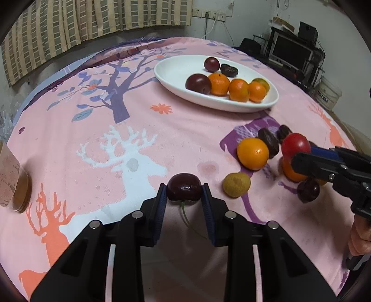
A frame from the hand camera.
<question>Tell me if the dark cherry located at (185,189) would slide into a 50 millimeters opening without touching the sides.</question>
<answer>yes</answer>
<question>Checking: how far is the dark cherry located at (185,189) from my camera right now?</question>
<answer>10.9 centimeters</answer>
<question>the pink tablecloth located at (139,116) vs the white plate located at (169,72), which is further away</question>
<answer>the white plate</answer>
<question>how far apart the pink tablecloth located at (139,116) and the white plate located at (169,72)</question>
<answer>15.1 centimeters</answer>
